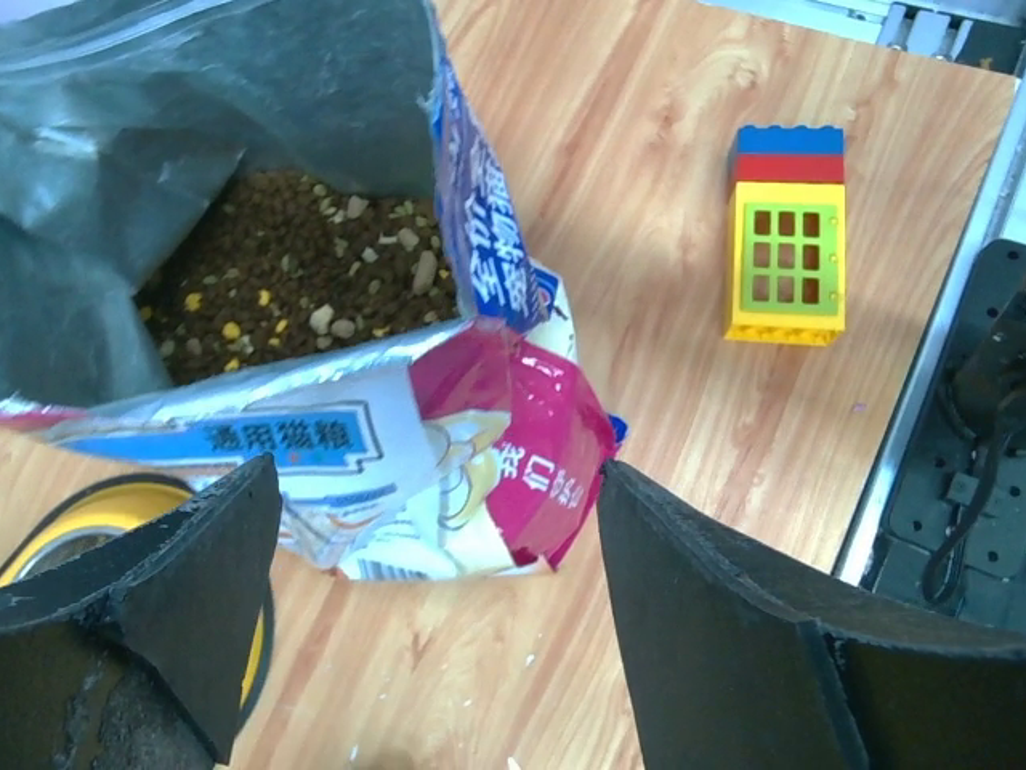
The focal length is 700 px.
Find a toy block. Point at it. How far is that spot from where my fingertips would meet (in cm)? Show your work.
Where the fingertips would meet: at (438, 473), depth: about 14.9 cm
Toy block: at (789, 225), depth: about 42.8 cm
Ahead = object depth - fingertip depth = 42.8 - 14.9 = 27.9 cm
Right of the fingertips: about 21.5 cm
Down from the fingertips: about -12.0 cm
Total distance = sqrt(ahead^2 + right^2 + down^2) = sqrt(27.9^2 + 21.5^2 + (-12.0)^2) = 37.2 cm
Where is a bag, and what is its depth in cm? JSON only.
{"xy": [90, 113], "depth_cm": 26.3}
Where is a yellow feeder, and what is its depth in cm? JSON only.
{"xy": [133, 498], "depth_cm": 48.2}
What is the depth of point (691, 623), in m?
0.095
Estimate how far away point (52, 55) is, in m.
0.230
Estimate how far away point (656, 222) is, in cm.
47.9
